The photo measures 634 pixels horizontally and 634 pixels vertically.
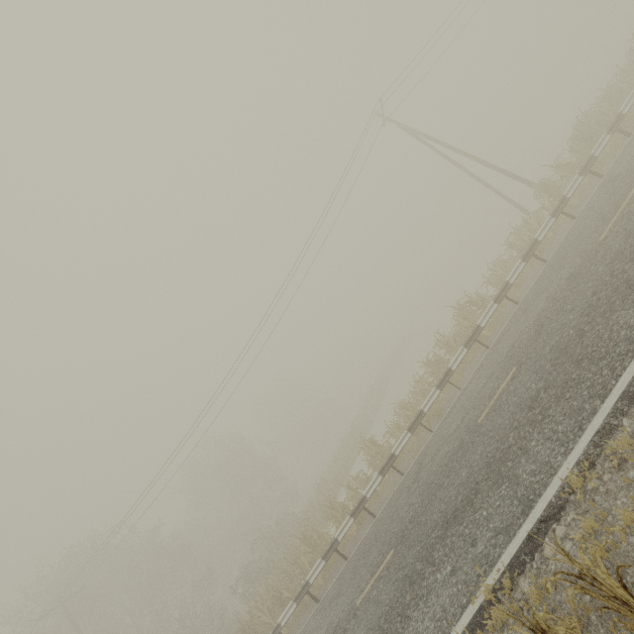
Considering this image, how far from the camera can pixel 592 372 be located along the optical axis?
5.60 meters

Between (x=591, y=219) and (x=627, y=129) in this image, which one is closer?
(x=591, y=219)

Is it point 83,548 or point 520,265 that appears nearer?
point 520,265

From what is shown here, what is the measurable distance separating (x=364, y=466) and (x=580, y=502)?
23.4 metres

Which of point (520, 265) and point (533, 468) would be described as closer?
point (533, 468)

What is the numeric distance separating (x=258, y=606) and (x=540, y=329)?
52.9 feet

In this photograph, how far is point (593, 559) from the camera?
12.2 feet

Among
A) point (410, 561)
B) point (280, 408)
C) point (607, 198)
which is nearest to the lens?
point (410, 561)

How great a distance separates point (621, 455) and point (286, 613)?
543 inches

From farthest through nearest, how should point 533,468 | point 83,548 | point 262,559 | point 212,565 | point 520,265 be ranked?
point 212,565
point 83,548
point 262,559
point 520,265
point 533,468

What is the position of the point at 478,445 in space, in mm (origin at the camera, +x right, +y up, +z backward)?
(3920, -3105, -7672)

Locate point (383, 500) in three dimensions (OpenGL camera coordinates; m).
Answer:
(2.74, -7.54, -13.00)
